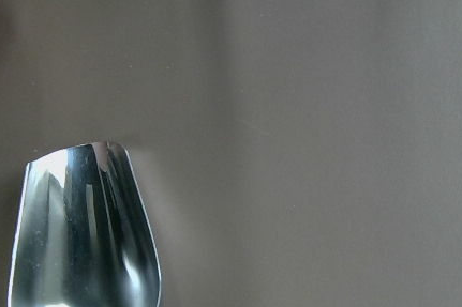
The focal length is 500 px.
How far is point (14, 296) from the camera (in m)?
0.307
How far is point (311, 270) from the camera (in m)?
0.333
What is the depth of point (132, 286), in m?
0.313
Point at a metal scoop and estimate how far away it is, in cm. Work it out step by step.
Location: (84, 278)
Opposite edges: (10, 283), (159, 300)
Size in pixels = √((159 − 10)² + (300 − 283)²) = 150 px
Physical size ≈ 9.7 cm
Depth = focal length × physical size / size in pixels = 500 × 9.7 / 150 = 32.3 cm
